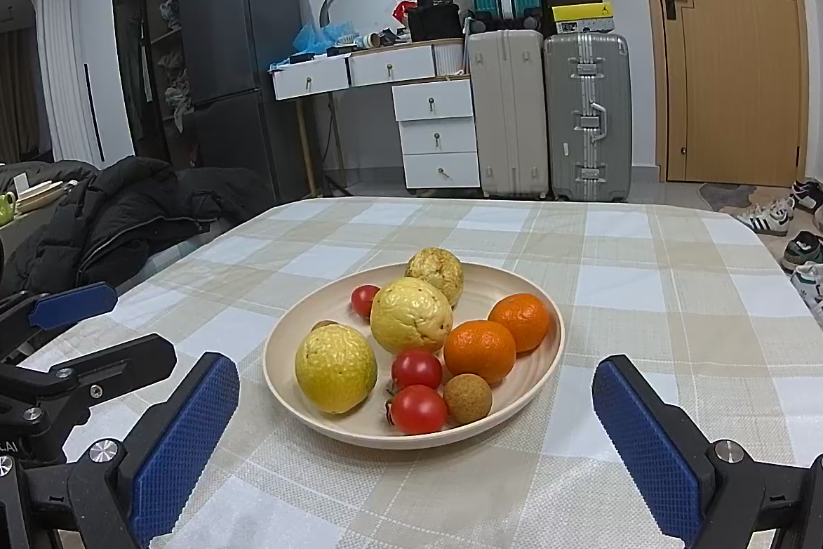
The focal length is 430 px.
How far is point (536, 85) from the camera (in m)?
1.691
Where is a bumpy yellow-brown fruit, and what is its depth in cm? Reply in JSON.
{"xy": [413, 314], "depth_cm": 27.5}
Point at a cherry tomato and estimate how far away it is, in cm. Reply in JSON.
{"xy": [417, 409], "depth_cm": 22.3}
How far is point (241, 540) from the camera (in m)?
0.171
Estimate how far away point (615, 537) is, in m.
0.152
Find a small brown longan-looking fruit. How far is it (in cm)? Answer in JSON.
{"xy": [467, 397], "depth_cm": 22.9}
